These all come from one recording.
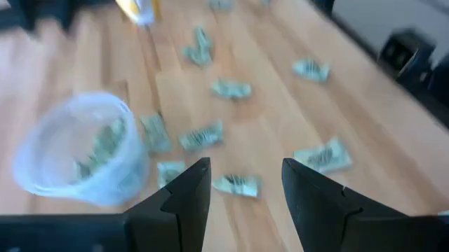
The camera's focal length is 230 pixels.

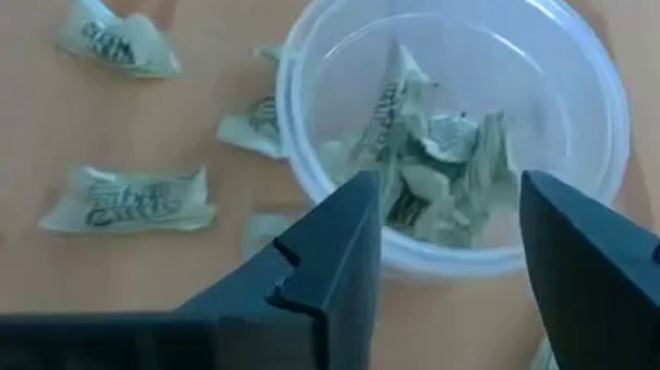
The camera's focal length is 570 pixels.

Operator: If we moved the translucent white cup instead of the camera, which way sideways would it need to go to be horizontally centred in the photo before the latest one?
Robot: right
